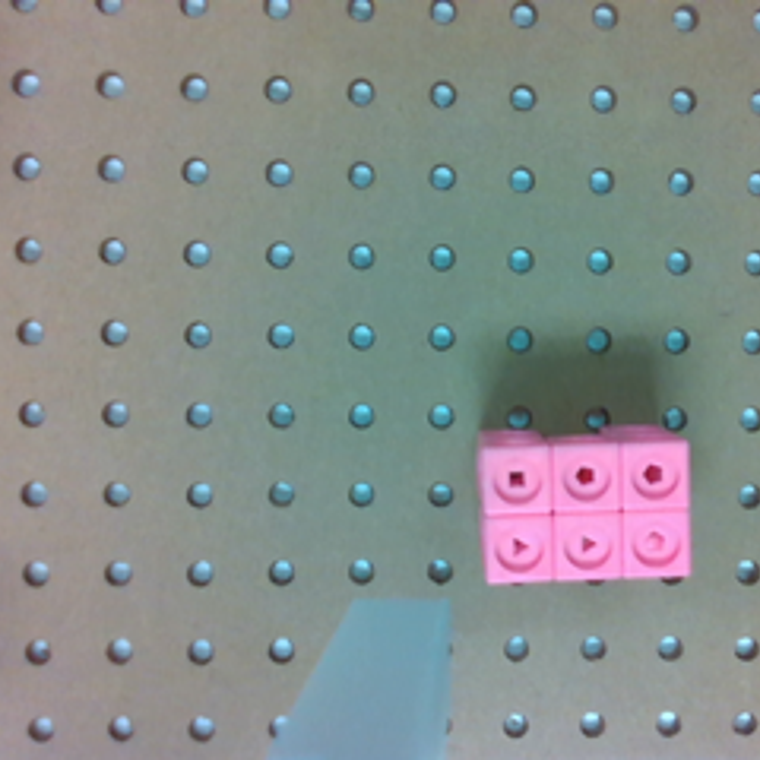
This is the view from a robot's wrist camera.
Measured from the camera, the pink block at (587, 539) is 27.8 centimetres away.
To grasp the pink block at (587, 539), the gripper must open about 1.7 centimetres.
